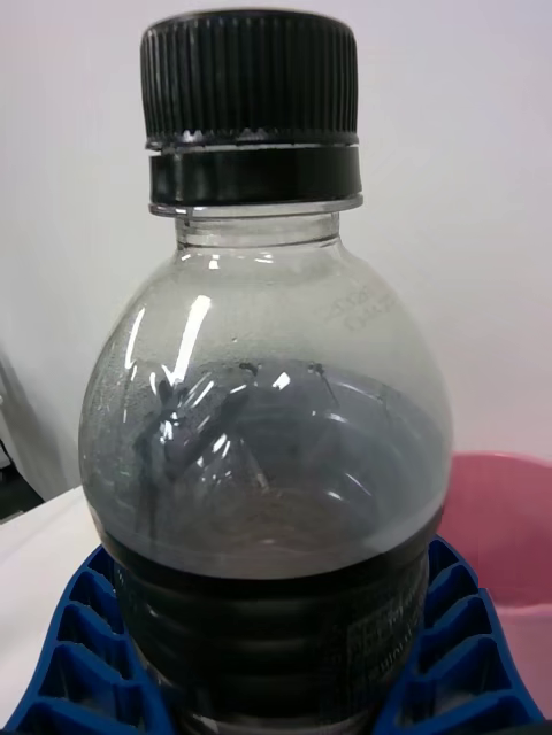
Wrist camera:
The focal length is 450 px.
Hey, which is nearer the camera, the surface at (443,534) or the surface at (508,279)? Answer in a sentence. Of the surface at (443,534) and the surface at (508,279), the camera is closer to the surface at (508,279).
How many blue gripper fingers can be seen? Two
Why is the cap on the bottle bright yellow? The bottle's cap is actually black, not yellow.
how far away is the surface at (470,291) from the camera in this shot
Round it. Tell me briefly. Measured from the camera, the surface at (470,291) is 0.35m away.
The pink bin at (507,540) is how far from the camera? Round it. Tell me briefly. The depth of the pink bin at (507,540) is 0.36m.
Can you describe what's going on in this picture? A clear plastic bottle partly filled with dark liquid stands upright between two ribbed blue gripper fingers. Behind it are a pale wall, a white surface on the left and a pink container on the right.
